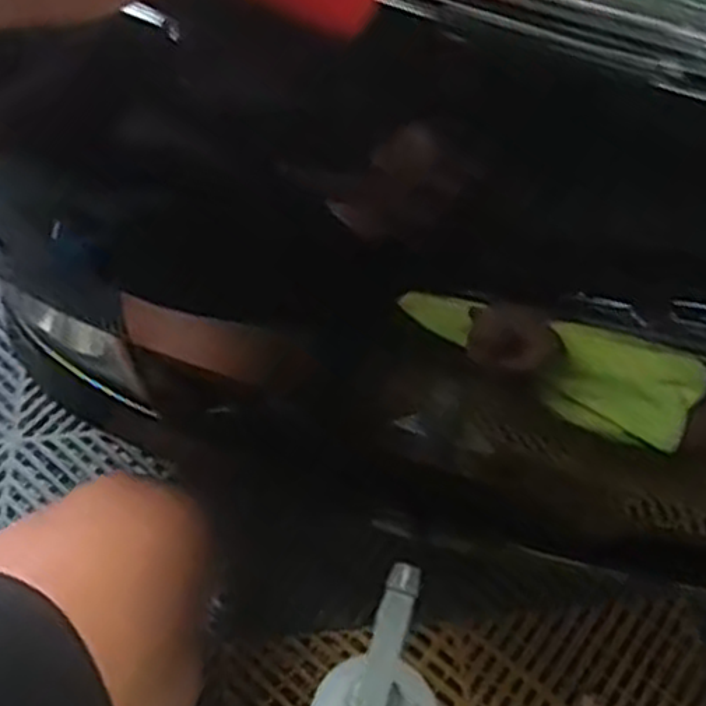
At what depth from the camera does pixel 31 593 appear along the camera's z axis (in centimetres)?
54.9

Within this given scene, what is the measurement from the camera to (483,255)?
2.406ft

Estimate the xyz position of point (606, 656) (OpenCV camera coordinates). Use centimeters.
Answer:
(20.7, 24.3, 80.8)

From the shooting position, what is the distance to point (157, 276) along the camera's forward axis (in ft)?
2.492

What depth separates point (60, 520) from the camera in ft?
1.918

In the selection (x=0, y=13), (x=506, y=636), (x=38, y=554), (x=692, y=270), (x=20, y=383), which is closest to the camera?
(x=0, y=13)

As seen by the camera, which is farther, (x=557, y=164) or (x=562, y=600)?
(x=562, y=600)

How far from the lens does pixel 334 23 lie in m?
0.267

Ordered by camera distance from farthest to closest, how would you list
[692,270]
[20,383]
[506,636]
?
1. [20,383]
2. [506,636]
3. [692,270]

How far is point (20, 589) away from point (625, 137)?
500 millimetres

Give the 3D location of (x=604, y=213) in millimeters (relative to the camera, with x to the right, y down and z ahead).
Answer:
(192, -107, 700)

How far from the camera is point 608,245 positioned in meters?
0.709

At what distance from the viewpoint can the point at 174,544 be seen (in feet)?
1.997

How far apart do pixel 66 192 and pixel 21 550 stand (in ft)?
0.866

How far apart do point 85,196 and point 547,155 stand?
351mm

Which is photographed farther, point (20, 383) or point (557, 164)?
point (20, 383)

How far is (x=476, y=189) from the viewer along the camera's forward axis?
709 mm

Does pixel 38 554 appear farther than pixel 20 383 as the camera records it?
No

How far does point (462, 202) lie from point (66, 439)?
456 millimetres

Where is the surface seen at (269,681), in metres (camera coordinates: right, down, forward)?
(-0.068, 0.261, 0.804)

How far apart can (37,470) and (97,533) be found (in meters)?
0.356

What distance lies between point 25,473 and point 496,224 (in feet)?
1.654

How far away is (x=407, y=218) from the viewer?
0.728 metres
